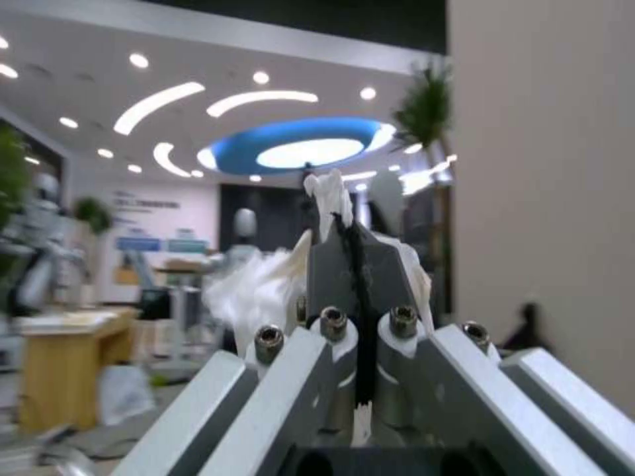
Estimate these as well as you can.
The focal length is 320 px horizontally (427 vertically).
Prompt: How far is the spot at (55, 393) from where the picture was taken, in m?
Response: 1.90 m

Prompt: Is the spot at (583, 363) or is the spot at (519, 180) the farther one from the camera?
Response: the spot at (519, 180)

Prompt: What's the length of the vector from the spot at (576, 358) to the spot at (569, 152), in m?
Response: 0.61 m

Prompt: Could you estimate how far the spot at (538, 65) is from the camera, in m?
Response: 1.41 m

Prompt: Is the spot at (499, 92) farther from the camera than the spot at (569, 152)?
Response: yep

Prompt: From this vantage point, how far off is the spot at (576, 358), in m?
Response: 1.23 m

